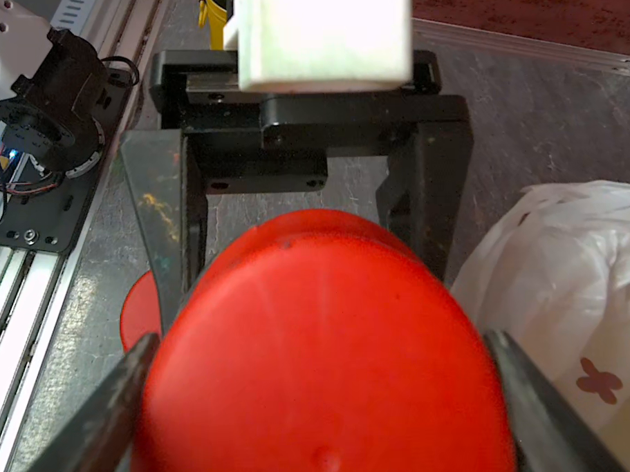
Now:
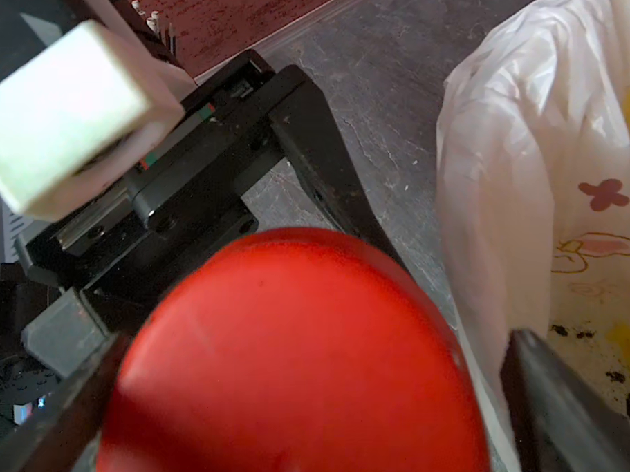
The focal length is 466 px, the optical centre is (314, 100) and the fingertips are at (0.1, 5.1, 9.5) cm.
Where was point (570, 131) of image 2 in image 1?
[620, 318]
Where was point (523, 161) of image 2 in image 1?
[581, 316]
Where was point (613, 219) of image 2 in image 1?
[586, 402]
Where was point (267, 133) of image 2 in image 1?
[401, 135]
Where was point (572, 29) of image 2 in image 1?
out of view
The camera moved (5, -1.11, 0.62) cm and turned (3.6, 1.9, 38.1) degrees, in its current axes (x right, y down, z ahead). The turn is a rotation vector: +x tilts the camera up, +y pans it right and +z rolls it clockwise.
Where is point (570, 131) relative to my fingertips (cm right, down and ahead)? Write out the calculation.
Same point in image 1: (620, 318)
Lens distortion: small, but non-square pixels can throw off triangulation
Estimated depth ≈ 20.9 cm
Right of the camera = (x - centre x) · depth / focal length = (570 - 314) · 20.9 / 466 = 11.5 cm
Down from the camera = (y - centre y) · depth / focal length = (131 - 100) · 20.9 / 466 = 1.4 cm
From the fingertips = (right, down, depth) - fingertips = (11.5, 1.4, 20.9) - (0.1, 5.1, 9.5) = (11.4, -3.7, 11.4) cm
Would the fingertips close on that exact spot? no
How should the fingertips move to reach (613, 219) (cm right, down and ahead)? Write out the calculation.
Same point in image 1: (586, 402)
Lens distortion: small, but non-square pixels can throw off triangulation
Estimated depth ≈ 24.2 cm
Right of the camera ≈ 15.5 cm
Down from the camera ≈ 5.8 cm
From the fingertips = (right, down, depth) - fingertips = (15.5, 5.8, 24.2) - (0.1, 5.1, 9.5) = (15.4, 0.7, 14.7) cm
Would the fingertips close on that exact spot? no
